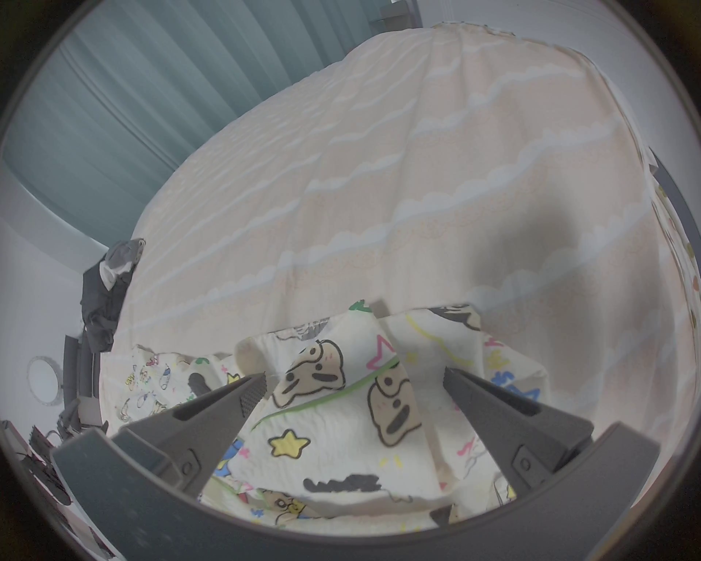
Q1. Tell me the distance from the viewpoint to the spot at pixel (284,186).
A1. 8.4 inches or so.

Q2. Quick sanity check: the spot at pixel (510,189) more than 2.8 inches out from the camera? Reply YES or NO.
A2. YES

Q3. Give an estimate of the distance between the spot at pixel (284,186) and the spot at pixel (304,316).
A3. Looks like 6.7 inches.

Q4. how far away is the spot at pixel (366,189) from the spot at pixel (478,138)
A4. ~4.0 inches

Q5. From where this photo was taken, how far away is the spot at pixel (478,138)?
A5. It's 4.2 inches away.

